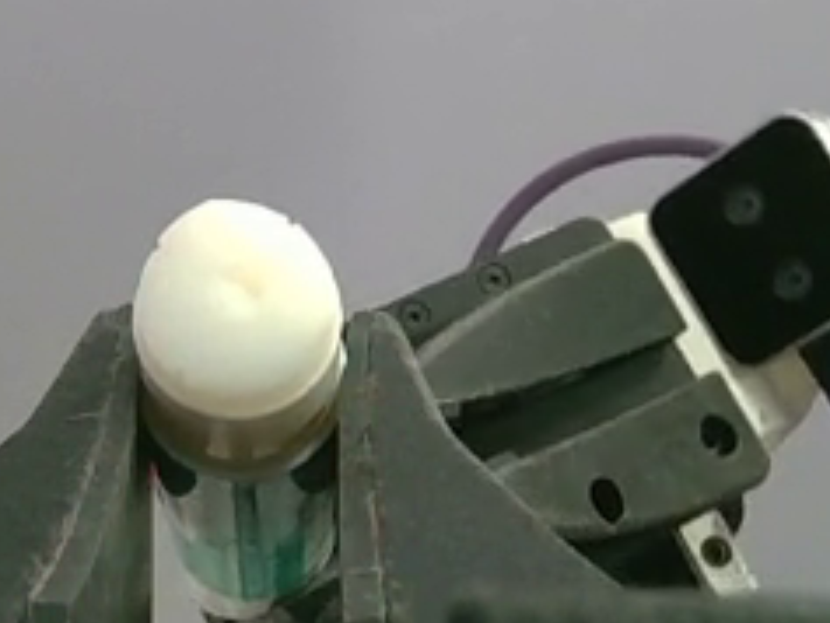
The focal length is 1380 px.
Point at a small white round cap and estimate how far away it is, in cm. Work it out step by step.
Pixel: (243, 313)
Opposite edges: (238, 204), (238, 421)
Size in the image = 421 - 204 = 217 px
Physical size ≈ 1.9 cm
Depth = focal length × physical size / size in the image = 1380 × 1.9 / 217 = 12.1 cm
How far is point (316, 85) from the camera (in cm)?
81.3
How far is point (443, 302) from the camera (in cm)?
26.3
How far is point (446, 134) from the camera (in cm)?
80.5
